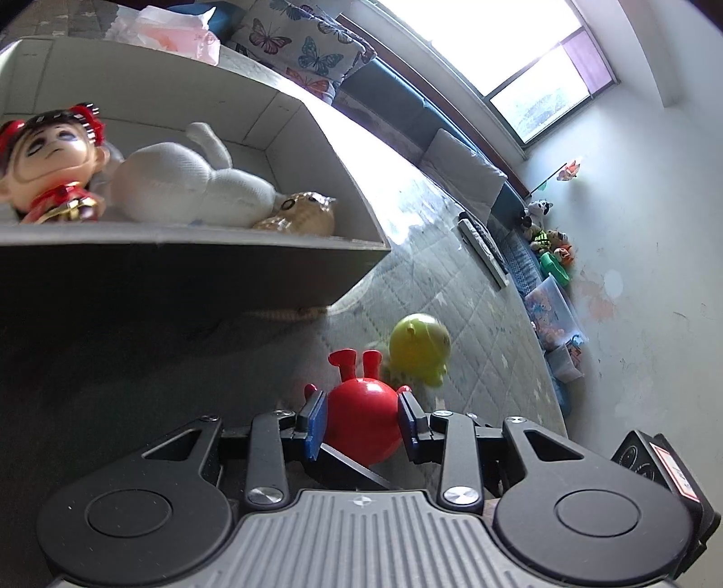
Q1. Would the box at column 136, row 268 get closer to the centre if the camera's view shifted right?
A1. no

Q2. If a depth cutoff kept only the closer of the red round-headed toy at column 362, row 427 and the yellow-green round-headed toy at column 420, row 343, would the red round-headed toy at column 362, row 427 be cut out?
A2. no

